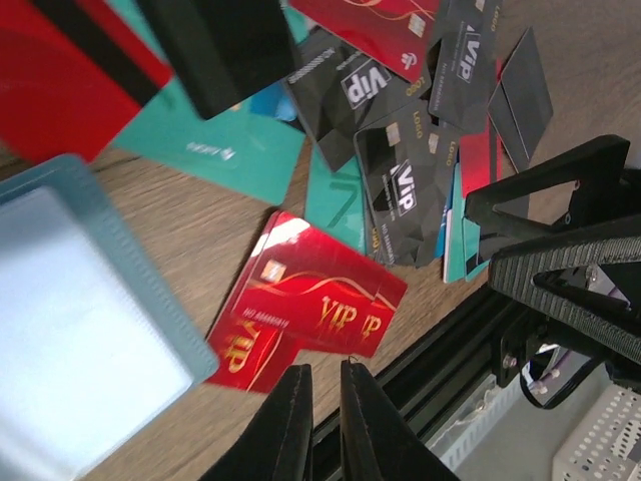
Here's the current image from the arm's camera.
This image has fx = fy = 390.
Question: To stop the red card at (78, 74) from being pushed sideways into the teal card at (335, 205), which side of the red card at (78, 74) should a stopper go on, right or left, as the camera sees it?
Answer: Right.

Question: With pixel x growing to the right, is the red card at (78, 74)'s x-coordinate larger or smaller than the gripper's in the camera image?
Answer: Smaller.

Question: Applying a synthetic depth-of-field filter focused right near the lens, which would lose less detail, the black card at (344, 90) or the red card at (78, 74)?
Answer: The red card.

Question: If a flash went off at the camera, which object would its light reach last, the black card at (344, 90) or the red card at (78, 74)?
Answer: The black card.

